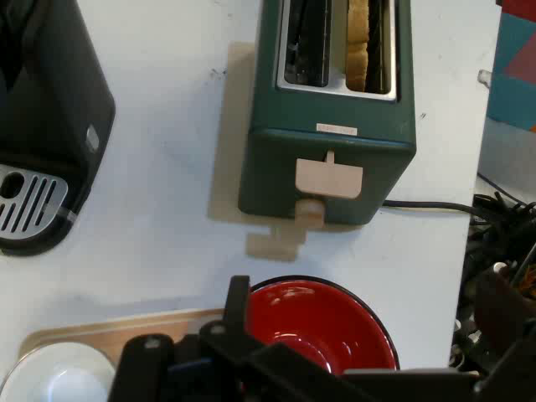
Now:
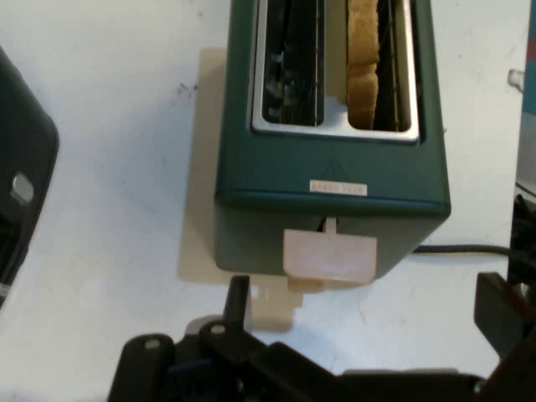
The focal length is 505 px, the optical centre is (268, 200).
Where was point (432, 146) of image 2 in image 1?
[405, 104]
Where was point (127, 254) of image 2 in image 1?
[168, 197]
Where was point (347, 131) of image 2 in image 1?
[344, 92]
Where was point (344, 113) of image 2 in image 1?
[343, 79]
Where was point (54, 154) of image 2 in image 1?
[112, 118]
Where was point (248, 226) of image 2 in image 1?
[270, 160]
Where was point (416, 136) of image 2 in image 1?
[394, 97]
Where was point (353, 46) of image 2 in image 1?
[350, 29]
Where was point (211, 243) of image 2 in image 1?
[234, 192]
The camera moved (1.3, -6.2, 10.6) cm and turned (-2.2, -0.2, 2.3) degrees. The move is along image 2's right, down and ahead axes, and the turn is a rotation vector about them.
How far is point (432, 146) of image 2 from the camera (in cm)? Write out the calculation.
In image 1: (405, 104)
Lens distortion: small
Without the rotation = (405, 104) rotated by (2.2, 0.2, -2.3) degrees = (404, 78)
Shift in y = 78 − 146 = -68 px
Pixels from centre = 78 − 200 = -122 px
Depth = (focal length × move down − pixels from centre × move ahead) / shift = (505 × (-6.2) − (-122) × 10.6) / (-68) = (-3131 − (-1293.2)) / (-68) = -1837.8 / (-68) = 27.0 cm
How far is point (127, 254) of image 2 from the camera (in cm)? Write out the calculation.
In image 1: (168, 197)
Lens distortion: small
Without the rotation = (168, 197) rotated by (2.2, 0.2, -2.3) degrees = (169, 182)
Shift in y = 182 − 254 = -72 px
Pixels from centre = 182 − 200 = -18 px
Depth = (focal length × move down − pixels from centre × move ahead) / shift = (505 × (-6.2) − (-18) × 10.6) / (-72) = (-3131 − (-190.8)) / (-72) = -2940.2 / (-72) = 40.8 cm
